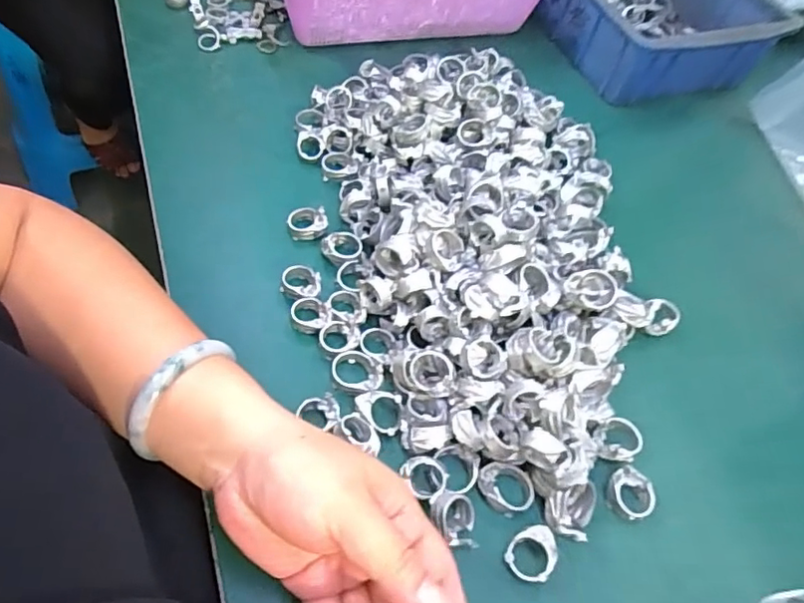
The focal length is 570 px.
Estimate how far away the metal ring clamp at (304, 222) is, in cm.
42.9
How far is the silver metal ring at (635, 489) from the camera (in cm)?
32.3
